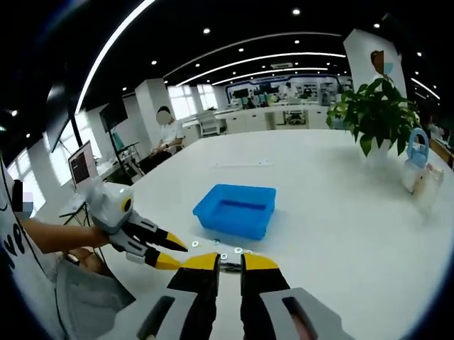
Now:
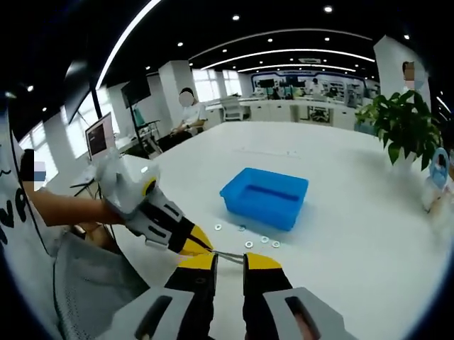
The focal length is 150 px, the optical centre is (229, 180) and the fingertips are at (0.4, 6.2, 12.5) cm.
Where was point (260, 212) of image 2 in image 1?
[231, 226]
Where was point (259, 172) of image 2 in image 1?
[229, 187]
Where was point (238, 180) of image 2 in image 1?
[210, 197]
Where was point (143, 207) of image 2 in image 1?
[124, 226]
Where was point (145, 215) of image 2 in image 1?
[125, 233]
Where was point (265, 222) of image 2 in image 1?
[237, 234]
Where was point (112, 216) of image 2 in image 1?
[101, 236]
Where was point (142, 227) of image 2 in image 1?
[122, 242]
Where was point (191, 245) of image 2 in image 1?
[165, 257]
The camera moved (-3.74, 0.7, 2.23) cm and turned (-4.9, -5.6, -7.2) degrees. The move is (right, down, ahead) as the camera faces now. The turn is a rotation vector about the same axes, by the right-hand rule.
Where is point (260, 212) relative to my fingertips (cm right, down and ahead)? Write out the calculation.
Match in image 1: (231, 226)
Lens distortion: too large to triangulate
Estimated depth ≈ 27.9 cm
Right of the camera ≈ 6.1 cm
Down from the camera ≈ 6.2 cm
Offset = (right, down, depth) - fingertips = (6.1, 6.2, 27.9) - (0.4, 6.2, 12.5) = (5.7, 0.0, 15.4) cm
Between the fingers? no
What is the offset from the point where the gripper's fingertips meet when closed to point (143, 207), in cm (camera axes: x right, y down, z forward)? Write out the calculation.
Match in image 1: (124, 226)
Lens distortion: too large to triangulate
Estimated depth ≈ 18.9 cm
Right of the camera ≈ -12.3 cm
Down from the camera ≈ 4.0 cm
Offset = (right, down, depth) - fingertips = (-12.3, 4.0, 18.9) - (0.4, 6.2, 12.5) = (-12.7, -2.2, 6.4) cm
Between the fingers? no
